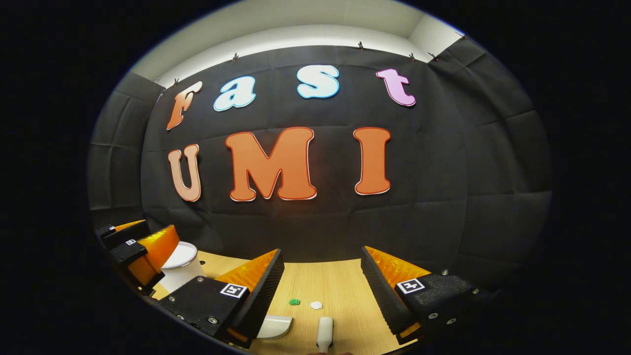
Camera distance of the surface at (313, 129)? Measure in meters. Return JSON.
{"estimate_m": 0.493}
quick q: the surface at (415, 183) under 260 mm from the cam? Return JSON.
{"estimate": false}
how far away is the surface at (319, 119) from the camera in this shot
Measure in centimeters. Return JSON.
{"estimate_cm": 49.2}
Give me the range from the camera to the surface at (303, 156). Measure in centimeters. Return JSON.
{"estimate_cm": 49.9}
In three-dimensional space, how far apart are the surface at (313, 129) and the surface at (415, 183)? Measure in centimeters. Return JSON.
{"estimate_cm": 45.5}
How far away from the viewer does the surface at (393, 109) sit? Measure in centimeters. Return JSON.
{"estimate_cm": 50.4}
